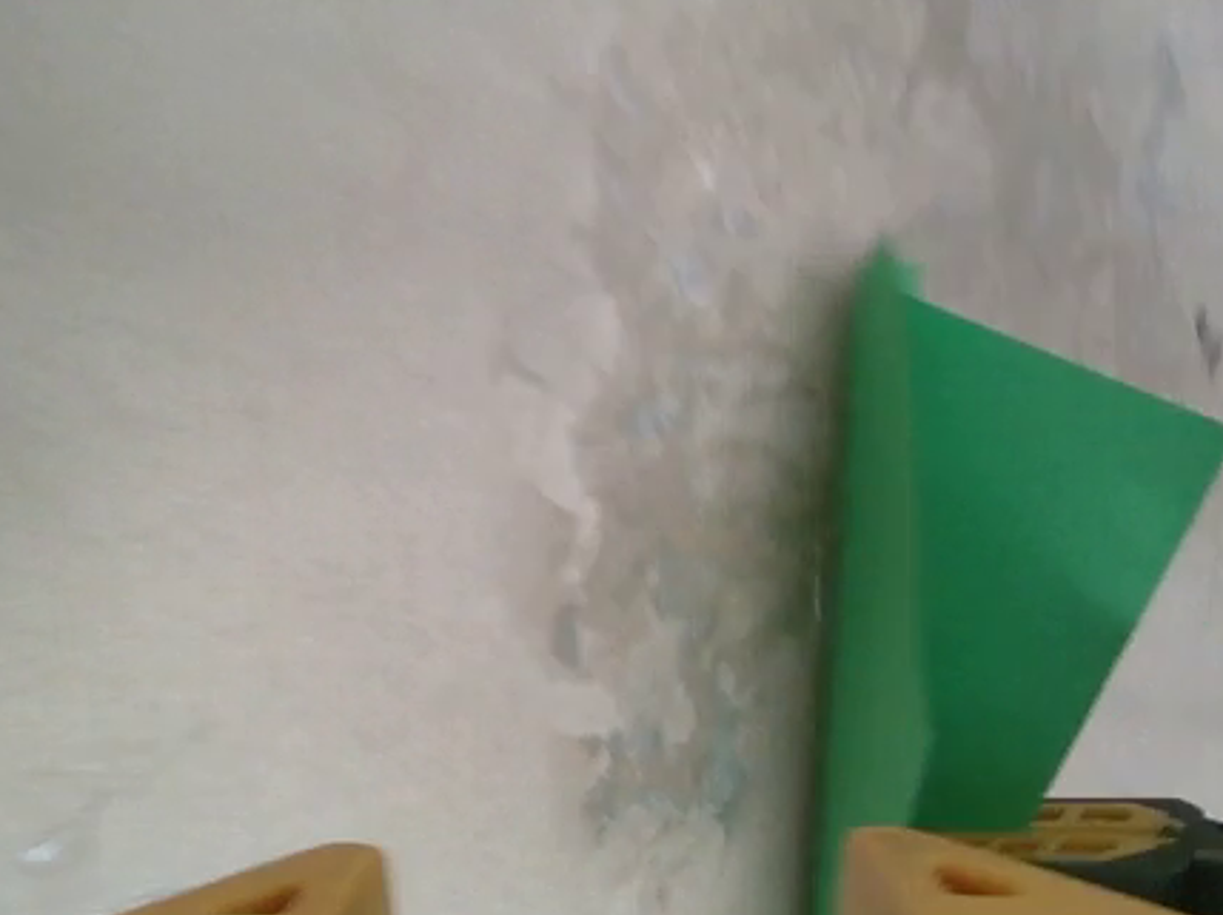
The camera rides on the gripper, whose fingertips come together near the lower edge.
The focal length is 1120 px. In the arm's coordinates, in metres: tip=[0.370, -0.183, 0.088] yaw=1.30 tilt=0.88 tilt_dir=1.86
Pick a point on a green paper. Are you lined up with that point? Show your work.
Green paper: at (1019, 500)
Going straight down, the gripper lands at: (207, 724)
Error right in the picture ≈ 0.141 m
Error up in the picture ≈ 0.026 m
Picture right, in the arm's axes = (cos(yaw), sin(yaw)) = (cos(1.30), sin(1.30)) = (0.267, 0.964)
Picture up, in the arm's axes = (-sin(yaw), cos(yaw)) = (-0.964, 0.267)
Move = error right * picture right + error up * picture up = 0.141 * (0.267, 0.964) + 0.026 * (-0.964, 0.267) = (0.013, 0.143) m
New position = tip + move = (0.370, -0.183) + (0.013, 0.143) = (0.383, -0.040) m
Distance to move = sqrt(0.013^2 + 0.143^2) = 0.144 m
Lined up (within 0.02 m)? 0.144 >= 0.02, so no
